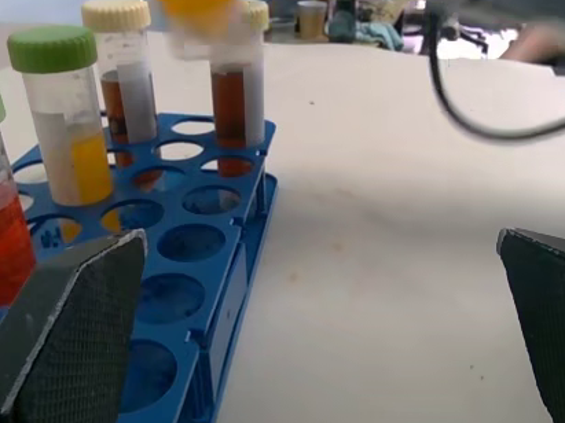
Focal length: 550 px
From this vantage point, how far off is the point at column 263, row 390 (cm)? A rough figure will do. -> 21
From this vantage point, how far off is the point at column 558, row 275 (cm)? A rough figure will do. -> 8
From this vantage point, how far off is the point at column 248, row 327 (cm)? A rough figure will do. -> 24
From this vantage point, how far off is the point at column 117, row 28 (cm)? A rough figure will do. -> 26
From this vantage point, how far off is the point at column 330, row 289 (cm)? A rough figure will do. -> 26
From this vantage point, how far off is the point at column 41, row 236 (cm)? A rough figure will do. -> 23
